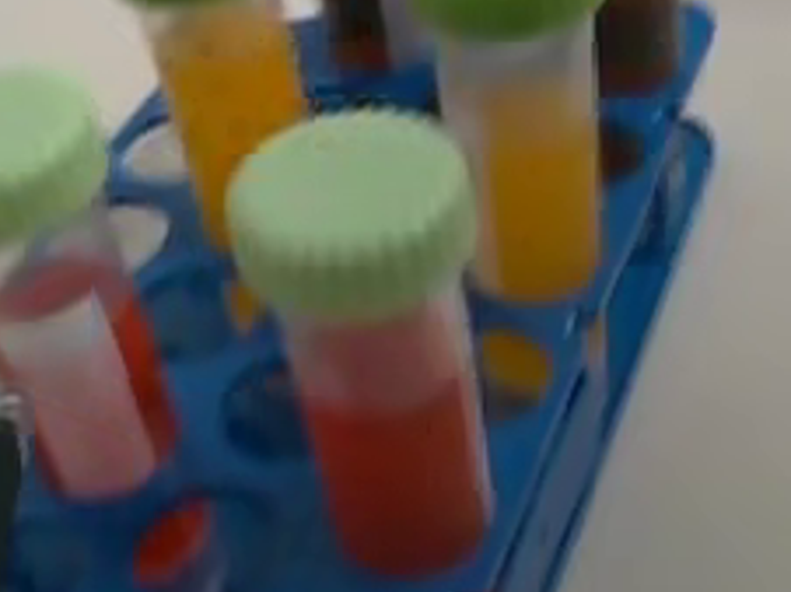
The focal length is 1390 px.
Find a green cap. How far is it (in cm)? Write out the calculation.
Position in the image: (351, 208)
Endpoints: (231, 236), (469, 196)
Size in pixels = sqrt((469 - 231)^2 + (236 - 196)^2) = 241 px
Physical size: about 3.3 cm
Depth = focal length * physical size / size in pixels = 1390 * 3.3 / 241 = 19.0 cm
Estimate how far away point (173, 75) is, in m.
0.272
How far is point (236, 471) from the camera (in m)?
0.249
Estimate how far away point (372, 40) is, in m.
0.335
